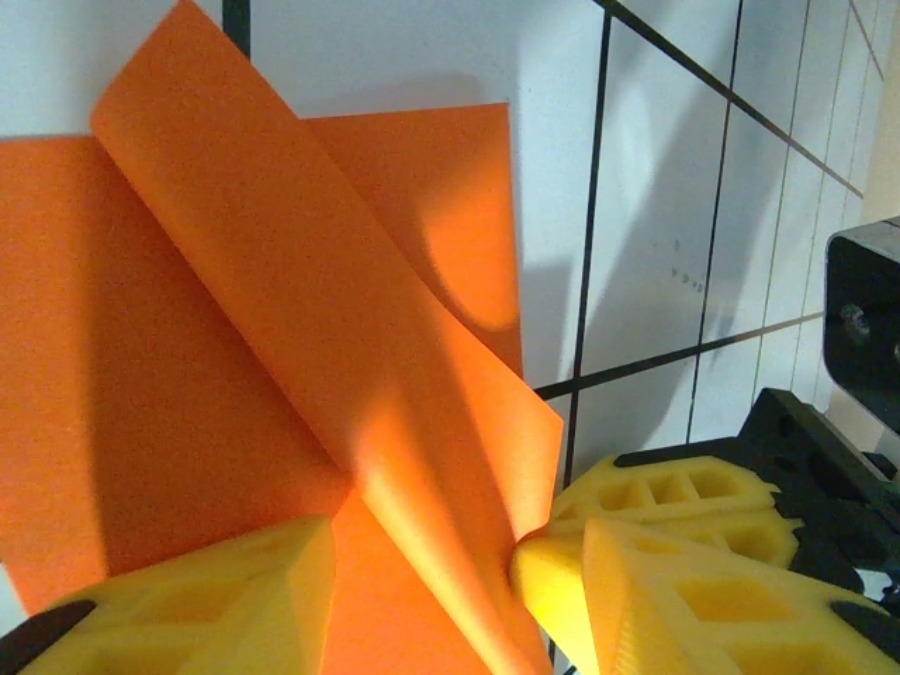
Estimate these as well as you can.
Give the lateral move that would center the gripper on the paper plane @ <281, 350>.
1 inch left

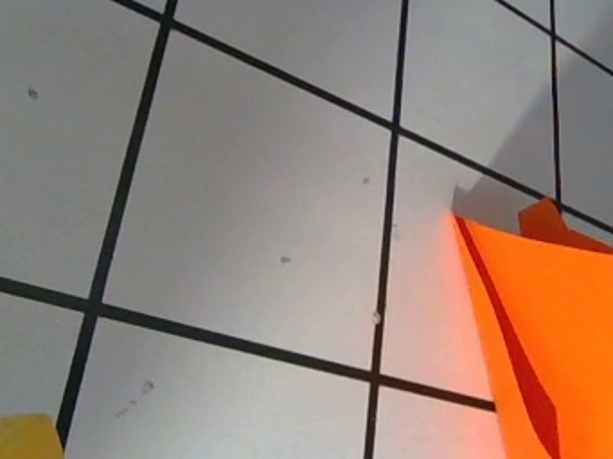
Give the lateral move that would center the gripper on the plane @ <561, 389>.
3 inches right

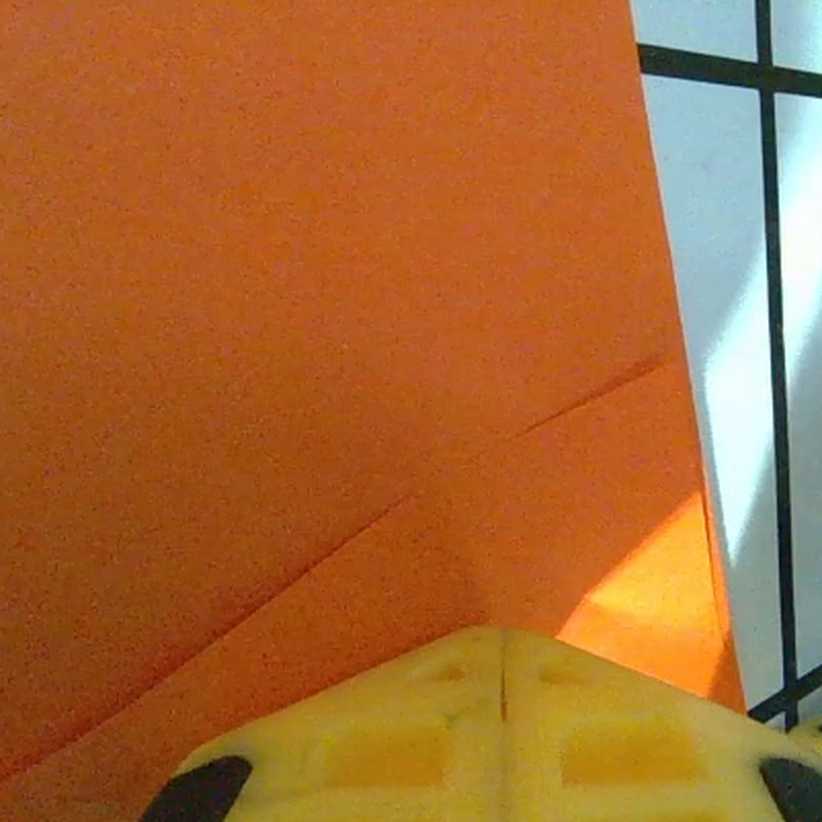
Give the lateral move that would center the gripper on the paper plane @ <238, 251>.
1 inch left

